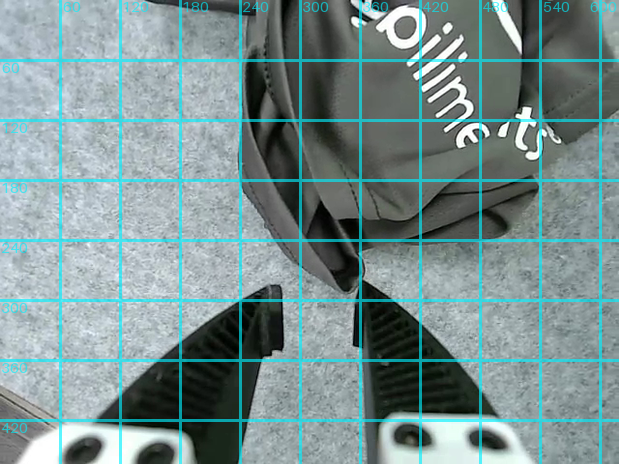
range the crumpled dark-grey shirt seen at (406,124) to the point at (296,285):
10.5 cm
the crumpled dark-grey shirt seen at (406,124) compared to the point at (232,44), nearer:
the crumpled dark-grey shirt seen at (406,124)
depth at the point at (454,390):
8.7 cm
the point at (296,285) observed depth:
22.8 cm
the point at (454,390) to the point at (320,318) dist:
14.7 cm
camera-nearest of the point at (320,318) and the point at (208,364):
the point at (208,364)
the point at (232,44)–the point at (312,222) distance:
9.0 cm
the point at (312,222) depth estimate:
17.5 cm
